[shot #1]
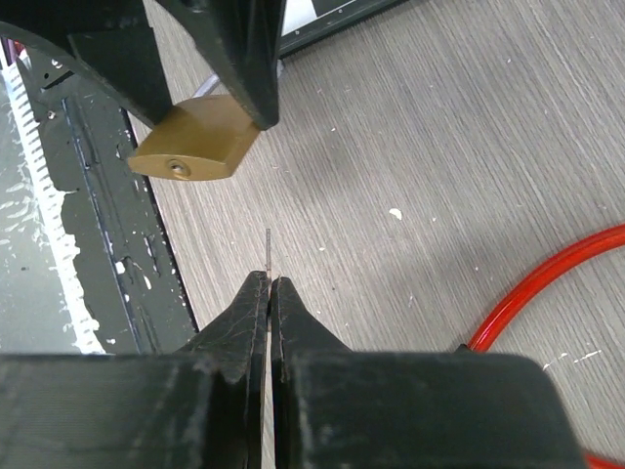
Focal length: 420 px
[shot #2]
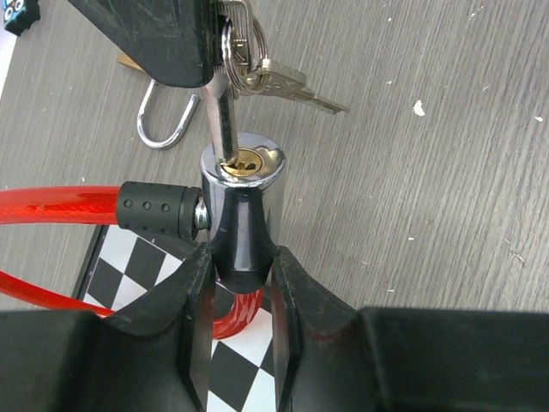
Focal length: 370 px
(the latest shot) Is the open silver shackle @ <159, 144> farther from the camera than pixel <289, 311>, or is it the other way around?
the open silver shackle @ <159, 144>
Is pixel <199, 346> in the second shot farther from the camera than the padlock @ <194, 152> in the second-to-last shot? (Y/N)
N
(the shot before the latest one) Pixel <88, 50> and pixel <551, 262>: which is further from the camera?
pixel <551, 262>
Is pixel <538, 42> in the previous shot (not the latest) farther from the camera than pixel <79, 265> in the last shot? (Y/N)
N
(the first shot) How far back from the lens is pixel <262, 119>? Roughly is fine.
20 centimetres
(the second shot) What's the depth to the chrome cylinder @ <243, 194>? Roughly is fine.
10 centimetres
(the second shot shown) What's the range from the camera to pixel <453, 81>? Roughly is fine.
24 centimetres
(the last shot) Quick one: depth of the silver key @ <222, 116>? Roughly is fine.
9 centimetres
